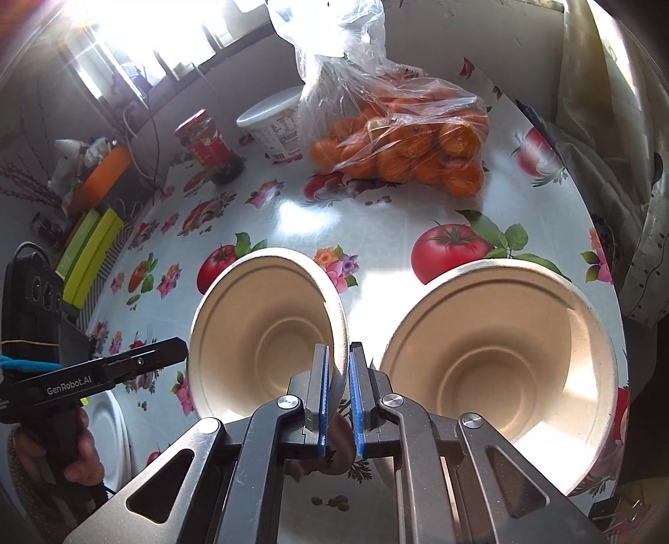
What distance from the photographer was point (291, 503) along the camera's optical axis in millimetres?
130

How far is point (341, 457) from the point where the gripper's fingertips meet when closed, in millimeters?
76

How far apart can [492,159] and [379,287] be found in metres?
0.193

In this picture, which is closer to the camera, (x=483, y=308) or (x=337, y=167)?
(x=483, y=308)

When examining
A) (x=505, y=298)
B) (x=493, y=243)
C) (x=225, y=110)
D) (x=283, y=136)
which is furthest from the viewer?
(x=225, y=110)

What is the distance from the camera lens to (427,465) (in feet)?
0.164

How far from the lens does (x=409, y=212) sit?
221 millimetres

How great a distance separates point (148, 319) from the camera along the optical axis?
29.4 cm

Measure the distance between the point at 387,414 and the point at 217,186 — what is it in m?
0.465

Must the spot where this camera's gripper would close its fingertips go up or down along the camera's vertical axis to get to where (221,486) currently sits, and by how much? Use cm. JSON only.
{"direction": "down", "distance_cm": 2.4}

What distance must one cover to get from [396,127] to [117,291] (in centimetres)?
56.9

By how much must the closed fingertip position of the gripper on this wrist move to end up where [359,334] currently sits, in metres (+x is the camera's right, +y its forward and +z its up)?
(0.017, 0.051, 0.001)

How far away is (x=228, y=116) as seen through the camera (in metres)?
0.445

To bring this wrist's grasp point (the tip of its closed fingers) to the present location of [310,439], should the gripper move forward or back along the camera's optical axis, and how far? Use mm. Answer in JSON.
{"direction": "back", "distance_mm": 63}

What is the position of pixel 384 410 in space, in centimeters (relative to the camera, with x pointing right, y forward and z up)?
(1.6, 7.5, -4.1)

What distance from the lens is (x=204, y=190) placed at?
17.08 inches

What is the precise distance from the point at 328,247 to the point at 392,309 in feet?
0.286

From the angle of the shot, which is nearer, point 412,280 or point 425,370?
point 425,370

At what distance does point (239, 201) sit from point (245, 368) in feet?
0.835

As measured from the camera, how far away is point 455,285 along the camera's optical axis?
119 millimetres

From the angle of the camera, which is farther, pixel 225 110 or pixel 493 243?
pixel 225 110

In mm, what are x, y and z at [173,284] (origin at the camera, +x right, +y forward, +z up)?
(-221, 305, -1)

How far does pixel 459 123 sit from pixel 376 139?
0.078 metres

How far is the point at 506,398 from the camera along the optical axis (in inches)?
4.65

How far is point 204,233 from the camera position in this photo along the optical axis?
335 mm

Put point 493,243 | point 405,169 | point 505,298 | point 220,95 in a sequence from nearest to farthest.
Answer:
point 505,298 → point 493,243 → point 405,169 → point 220,95

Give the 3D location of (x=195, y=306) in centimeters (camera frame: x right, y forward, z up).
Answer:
(-15.9, 26.3, -2.6)
